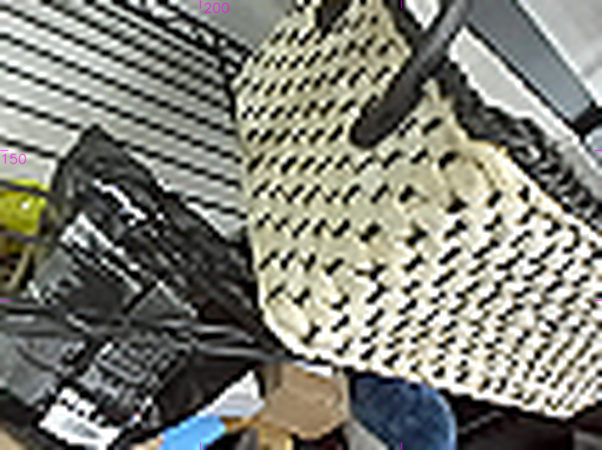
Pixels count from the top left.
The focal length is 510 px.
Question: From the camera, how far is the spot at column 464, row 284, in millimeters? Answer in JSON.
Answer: {"estimate_mm": 274}

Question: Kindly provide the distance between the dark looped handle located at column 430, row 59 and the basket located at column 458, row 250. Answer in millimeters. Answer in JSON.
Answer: {"estimate_mm": 95}

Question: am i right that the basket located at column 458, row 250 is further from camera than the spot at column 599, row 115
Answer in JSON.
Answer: {"estimate": false}

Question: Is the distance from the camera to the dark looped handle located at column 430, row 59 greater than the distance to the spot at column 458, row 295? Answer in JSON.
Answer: {"estimate": false}

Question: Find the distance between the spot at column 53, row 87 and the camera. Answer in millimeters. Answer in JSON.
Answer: {"estimate_mm": 537}

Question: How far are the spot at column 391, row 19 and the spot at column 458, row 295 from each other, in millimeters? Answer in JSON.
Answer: {"estimate_mm": 168}

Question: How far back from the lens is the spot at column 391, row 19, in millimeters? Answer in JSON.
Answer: {"estimate_mm": 301}

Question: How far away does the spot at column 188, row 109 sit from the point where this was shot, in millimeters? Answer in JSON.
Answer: {"estimate_mm": 634}

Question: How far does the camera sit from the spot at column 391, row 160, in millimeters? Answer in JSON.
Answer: {"estimate_mm": 259}

